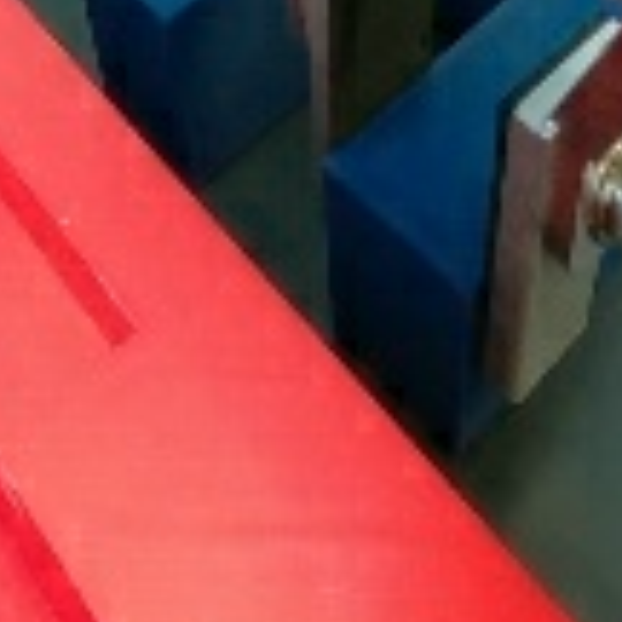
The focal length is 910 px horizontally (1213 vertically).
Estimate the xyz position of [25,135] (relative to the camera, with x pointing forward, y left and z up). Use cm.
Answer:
(11.2, 3.4, 1.5)

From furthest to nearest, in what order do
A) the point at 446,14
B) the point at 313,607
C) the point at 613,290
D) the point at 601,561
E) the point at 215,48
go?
the point at 446,14
the point at 215,48
the point at 613,290
the point at 601,561
the point at 313,607

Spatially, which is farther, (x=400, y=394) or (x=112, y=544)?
(x=400, y=394)

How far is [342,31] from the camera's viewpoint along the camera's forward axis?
14.5 centimetres

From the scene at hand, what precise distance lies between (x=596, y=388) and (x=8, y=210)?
9.6cm

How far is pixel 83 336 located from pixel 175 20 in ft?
0.276

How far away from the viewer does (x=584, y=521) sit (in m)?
0.140

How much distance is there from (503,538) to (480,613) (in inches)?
2.61

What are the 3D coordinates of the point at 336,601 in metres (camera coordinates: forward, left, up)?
(0.077, -0.002, -0.019)

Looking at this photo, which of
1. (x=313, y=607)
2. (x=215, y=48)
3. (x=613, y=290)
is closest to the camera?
(x=313, y=607)

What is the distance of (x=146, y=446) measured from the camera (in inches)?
3.44

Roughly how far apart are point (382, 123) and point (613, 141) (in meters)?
0.047

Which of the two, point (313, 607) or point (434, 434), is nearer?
point (313, 607)

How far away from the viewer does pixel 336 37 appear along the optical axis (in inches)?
5.69

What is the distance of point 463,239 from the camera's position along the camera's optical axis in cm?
14.1

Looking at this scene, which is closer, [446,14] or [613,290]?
[613,290]

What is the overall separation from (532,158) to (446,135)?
0.036m

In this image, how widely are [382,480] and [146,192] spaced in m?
0.040

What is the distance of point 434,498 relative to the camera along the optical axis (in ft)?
0.268

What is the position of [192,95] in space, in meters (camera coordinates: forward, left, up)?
(0.188, 0.023, 0.032)

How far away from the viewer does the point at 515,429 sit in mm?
150

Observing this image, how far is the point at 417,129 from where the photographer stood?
15.3cm

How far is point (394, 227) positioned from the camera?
14.5cm
